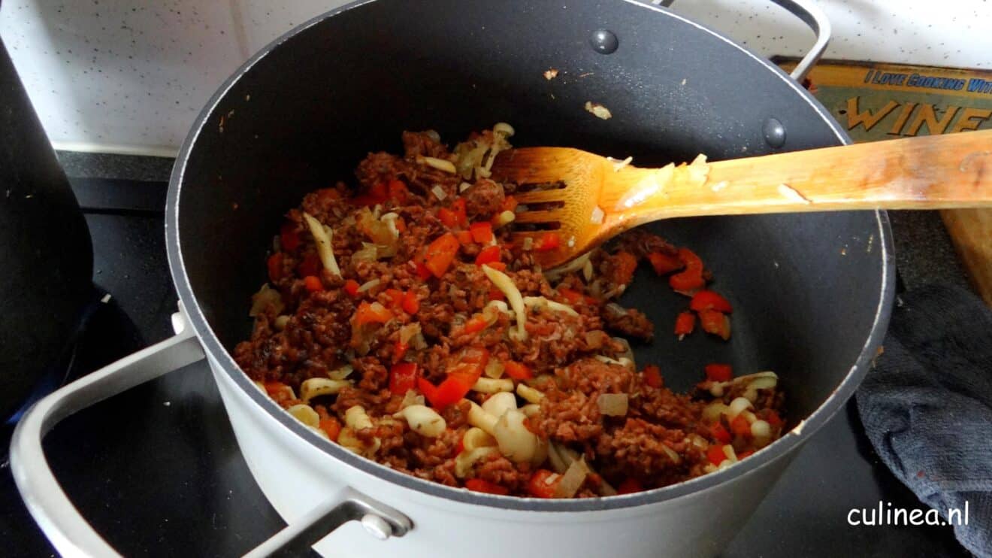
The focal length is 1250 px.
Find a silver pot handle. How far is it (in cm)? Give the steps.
Pixel: (111, 385)
Opposite edges: (16, 427), (409, 523)
Apparent size = √((409 - 16)² + (523 - 427)²) = 405 px
Physical size ≈ 11.0 cm
Depth = focal length × physical size / apparent size = 1250 × 11.0 / 405 = 34.0 cm
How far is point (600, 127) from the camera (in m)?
0.504
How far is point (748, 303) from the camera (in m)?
0.495
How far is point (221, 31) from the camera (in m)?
0.484
